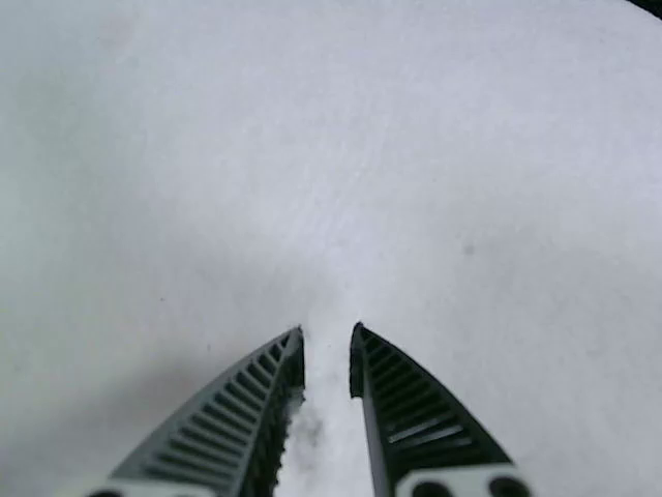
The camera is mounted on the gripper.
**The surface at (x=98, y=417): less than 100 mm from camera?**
no

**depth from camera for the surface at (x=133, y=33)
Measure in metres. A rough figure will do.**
0.19 m.

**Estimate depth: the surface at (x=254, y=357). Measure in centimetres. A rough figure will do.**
Maybe 12 cm.

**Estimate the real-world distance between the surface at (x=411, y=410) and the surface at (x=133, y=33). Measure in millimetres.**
They're about 179 mm apart.

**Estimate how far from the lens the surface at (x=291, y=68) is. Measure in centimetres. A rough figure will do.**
It's roughly 19 cm from the lens.

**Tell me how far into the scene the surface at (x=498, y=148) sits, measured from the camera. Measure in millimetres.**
About 198 mm from the camera.

